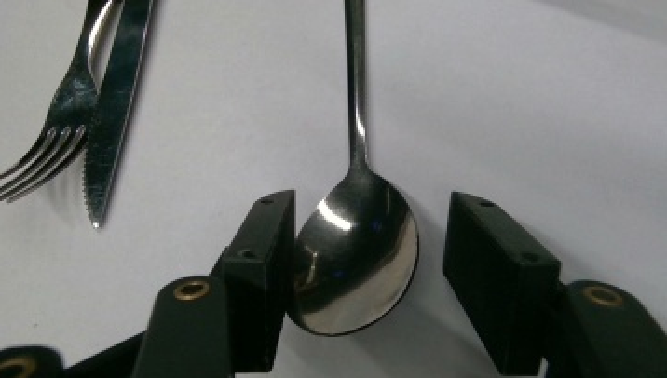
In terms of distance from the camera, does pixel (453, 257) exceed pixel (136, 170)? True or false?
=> False.
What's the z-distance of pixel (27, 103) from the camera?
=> Its depth is about 16.4 centimeters.
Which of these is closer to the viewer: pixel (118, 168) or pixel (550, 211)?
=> Pixel (550, 211).
